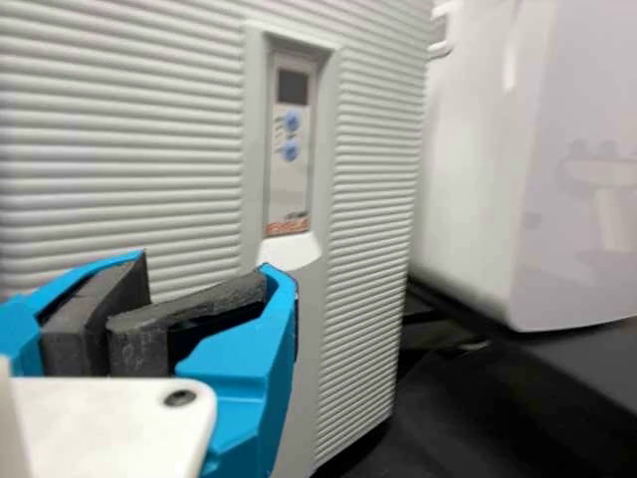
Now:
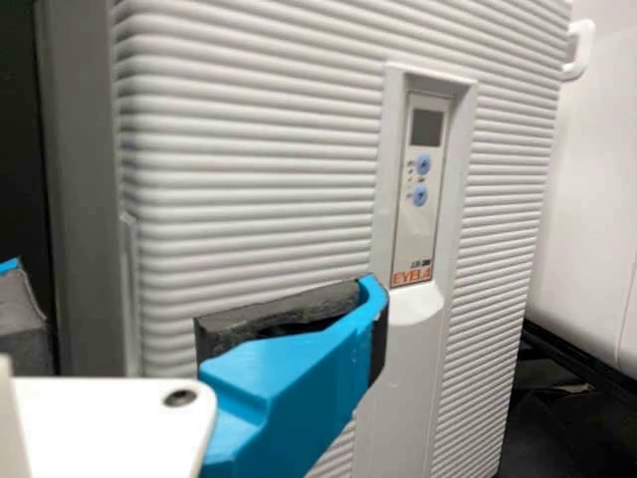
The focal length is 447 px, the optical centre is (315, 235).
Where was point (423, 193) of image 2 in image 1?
[293, 150]
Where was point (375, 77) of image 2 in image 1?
[234, 34]
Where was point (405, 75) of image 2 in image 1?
[266, 35]
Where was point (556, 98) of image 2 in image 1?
[423, 69]
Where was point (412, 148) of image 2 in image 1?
[279, 106]
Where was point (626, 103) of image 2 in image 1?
[485, 73]
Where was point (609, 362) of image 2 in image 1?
[478, 308]
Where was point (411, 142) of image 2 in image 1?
[277, 101]
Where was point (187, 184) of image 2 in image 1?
[37, 125]
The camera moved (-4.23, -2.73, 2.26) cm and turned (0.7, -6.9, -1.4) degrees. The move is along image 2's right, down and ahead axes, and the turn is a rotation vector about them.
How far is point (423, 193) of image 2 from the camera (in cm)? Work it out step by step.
Match in image 1: (293, 150)
Lens distortion: small
With the camera's turn undone = (293, 150) rotated by (-0.7, 6.9, 1.4) degrees = (349, 156)
Shift in x = 349 - 423 = -74 px
Pixels from centre = 349 - 315 = 34 px
Depth = (focal length × move right - pixels from centre × move ahead) / shift = (447 × (-4.23) - 34 × 2.26) / (-74) = (-1890.81 - 76.84) / (-74) = -1967.65 / (-74) = 26.6 cm
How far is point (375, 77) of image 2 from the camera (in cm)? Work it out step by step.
Match in image 1: (234, 34)
Lens distortion: small
With the camera's turn undone = (234, 34) rotated by (-0.7, 6.9, 1.4) degrees = (294, 42)
Shift in x = 294 - 375 = -81 px
Pixels from centre = 294 - 315 = -21 px
Depth = (focal length × move right - pixels from centre × move ahead) / shift = (447 × (-4.23) - (-21) × 2.26) / (-81) = (-1890.81 - (-47.46)) / (-81) = -1843.35 / (-81) = 22.8 cm
